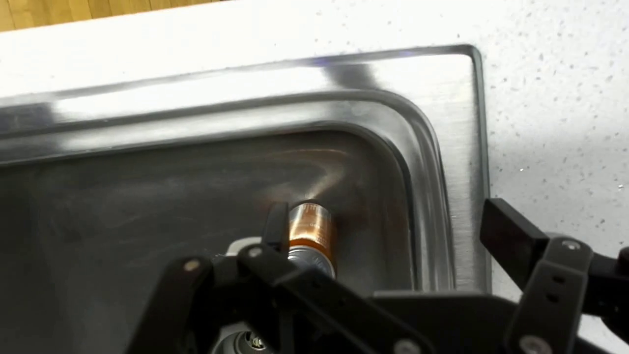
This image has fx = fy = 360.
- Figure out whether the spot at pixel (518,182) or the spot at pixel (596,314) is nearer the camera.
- the spot at pixel (596,314)
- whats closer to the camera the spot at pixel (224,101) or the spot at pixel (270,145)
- the spot at pixel (224,101)
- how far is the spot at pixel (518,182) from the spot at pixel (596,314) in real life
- 0.138 metres
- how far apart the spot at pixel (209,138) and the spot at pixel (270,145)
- 0.108 metres
